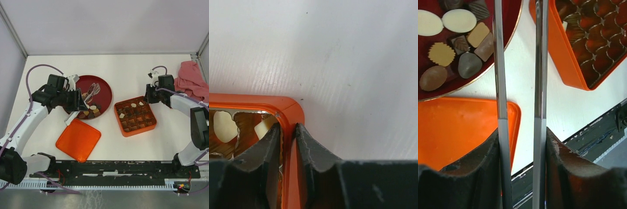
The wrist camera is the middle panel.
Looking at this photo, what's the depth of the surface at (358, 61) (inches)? It's roughly 6.7 inches from the lens.
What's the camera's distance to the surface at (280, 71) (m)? 0.181 metres, roughly.
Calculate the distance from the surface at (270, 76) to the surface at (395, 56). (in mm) About 113 millimetres apart.
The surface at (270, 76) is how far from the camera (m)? 0.184 metres from the camera.
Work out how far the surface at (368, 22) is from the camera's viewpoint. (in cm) Estimated at 16.5 centimetres.
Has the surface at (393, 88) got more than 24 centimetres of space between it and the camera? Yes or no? No.
